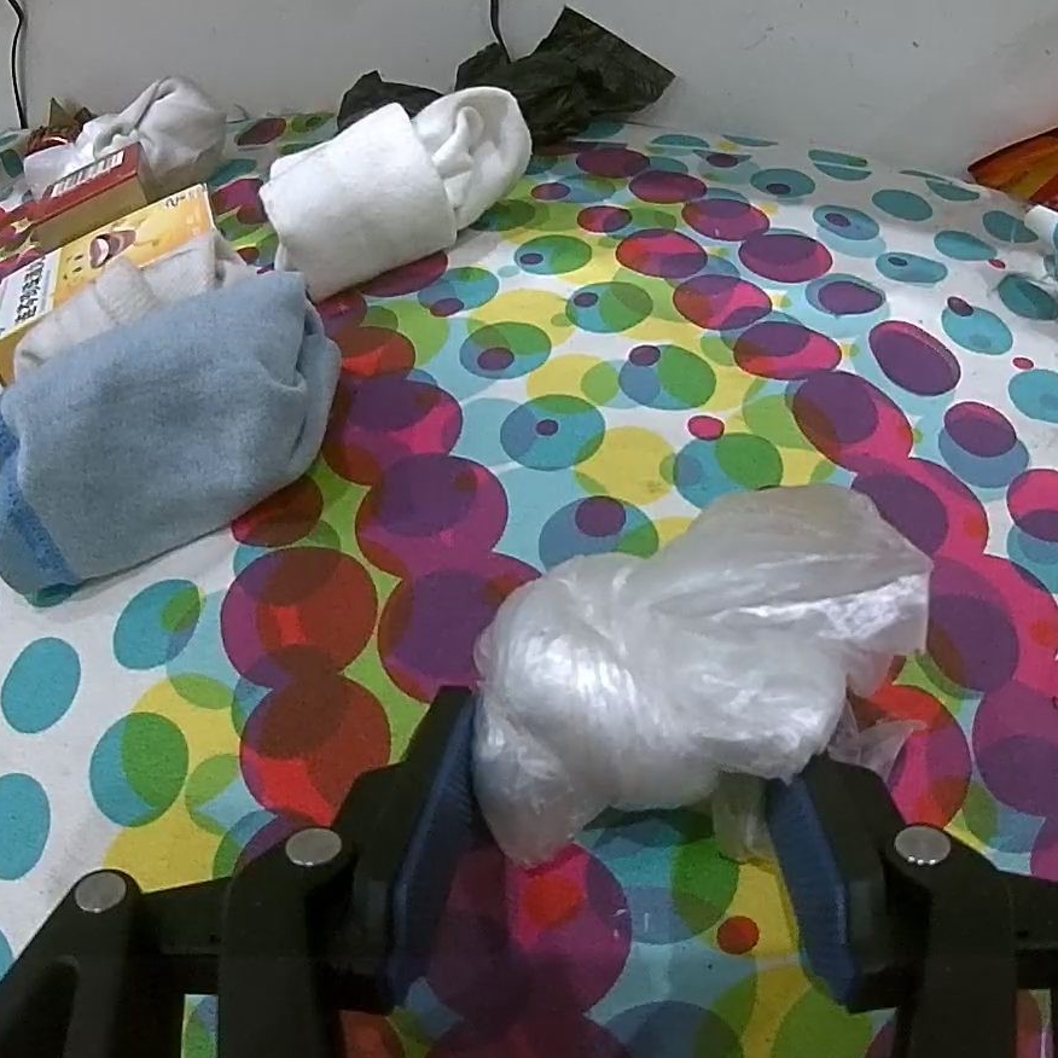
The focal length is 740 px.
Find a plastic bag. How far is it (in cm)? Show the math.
Pixel: (633, 682)
Edges: (660, 552), (736, 773)
Span in pixels = sqrt((736 - 660)^2 + (773 - 552)^2) = 234 px
Physical span: about 3.2 cm
Depth = focal length * physical span / span in pixels = 740 * 3.2 / 234 = 10.1 cm
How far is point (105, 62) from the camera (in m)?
0.314
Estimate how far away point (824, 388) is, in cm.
18.5
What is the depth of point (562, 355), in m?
0.194
